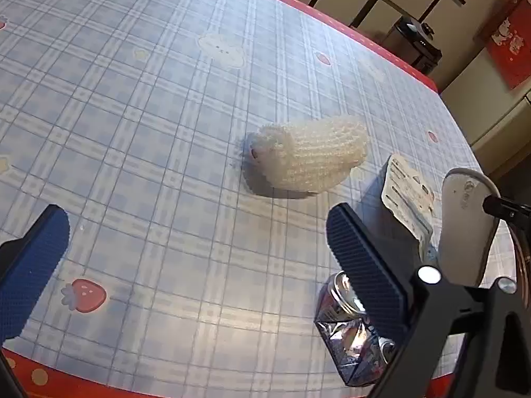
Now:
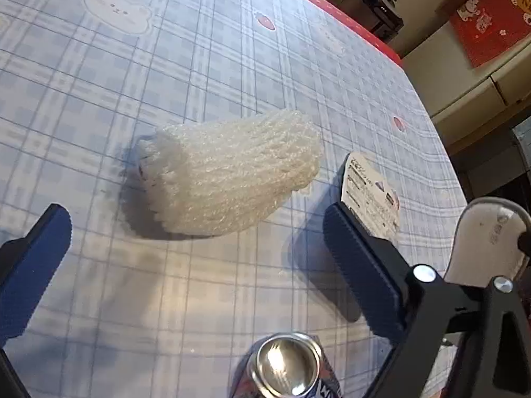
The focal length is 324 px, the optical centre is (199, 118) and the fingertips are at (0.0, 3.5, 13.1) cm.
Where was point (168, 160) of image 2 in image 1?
[276, 139]
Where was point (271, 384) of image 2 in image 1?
[347, 301]
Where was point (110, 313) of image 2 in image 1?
[238, 242]
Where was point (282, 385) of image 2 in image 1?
[355, 303]
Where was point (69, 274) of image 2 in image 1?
[212, 214]
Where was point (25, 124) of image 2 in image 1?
[176, 121]
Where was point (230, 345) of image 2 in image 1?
[315, 273]
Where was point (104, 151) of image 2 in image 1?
[228, 140]
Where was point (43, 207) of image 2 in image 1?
[193, 173]
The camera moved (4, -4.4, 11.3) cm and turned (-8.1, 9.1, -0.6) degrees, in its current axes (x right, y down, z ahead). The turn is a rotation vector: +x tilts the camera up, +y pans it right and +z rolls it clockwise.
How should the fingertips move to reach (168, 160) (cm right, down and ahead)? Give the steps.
Match in image 1: (276, 139)
Lens distortion: small
Corrected for the turn = (276, 139) rotated by (8.1, -9.1, 0.6) degrees = (223, 94)
Parallax in y = 94 - 160 = -66 px
Pixels from centre = 94 - 118 = -24 px
Depth = (focal length * move down - pixels from centre * move ahead) / parallax = (324 * (-4.4) - (-24) * 11.3) / (-66) = (-1425.6 - (-271.2)) / (-66) = -1154.4 / (-66) = 17.5 cm
Right of the camera = (x - centre x) * depth / focal length = (168 - 199) * 17.5 / 324 = -1.7 cm
Down from the camera = (y - centre y) * depth / focal length = (160 - 118) * 17.5 / 324 = 2.3 cm
From the fingertips = (right, down, depth) - fingertips = (-1.7, 2.3, 17.5) - (0.0, 3.5, 13.1) = (-1.7, -1.2, 4.4) cm
Would closing now pinch that exact spot? no
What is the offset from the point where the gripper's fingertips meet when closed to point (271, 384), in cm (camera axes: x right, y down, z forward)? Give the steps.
Match in image 1: (347, 301)
Lens distortion: too large to triangulate
Estimated depth ~ 14.7 cm
Right of the camera ~ 4.5 cm
Down from the camera ~ 16.6 cm
From the fingertips = (right, down, depth) - fingertips = (4.5, 16.6, 14.7) - (0.0, 3.5, 13.1) = (4.5, 13.1, 1.6) cm
Would closing now pinch that exact spot? no
